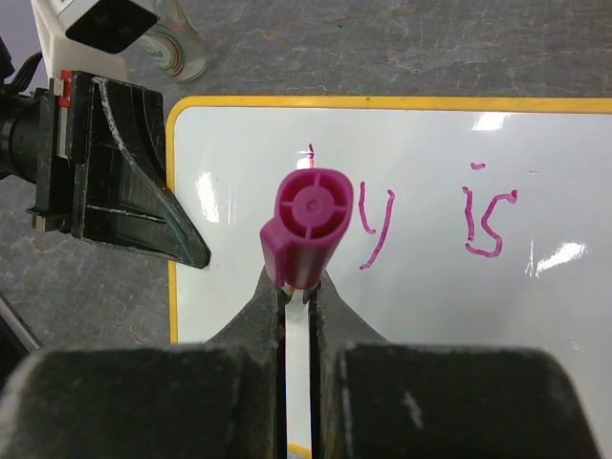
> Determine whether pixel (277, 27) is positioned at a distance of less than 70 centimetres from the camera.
Yes.
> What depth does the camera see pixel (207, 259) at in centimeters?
Approx. 23.2 centimetres.
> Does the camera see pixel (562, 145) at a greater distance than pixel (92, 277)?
No.
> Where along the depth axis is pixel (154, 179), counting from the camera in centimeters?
Approx. 23.1 centimetres.
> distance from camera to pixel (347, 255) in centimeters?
Approx. 19.5 centimetres.
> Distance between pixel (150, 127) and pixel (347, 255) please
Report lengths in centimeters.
Approx. 15.4 centimetres.
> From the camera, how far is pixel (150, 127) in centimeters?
Approx. 24.2 centimetres.
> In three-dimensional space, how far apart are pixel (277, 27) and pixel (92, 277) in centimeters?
Approx. 37.5 centimetres.
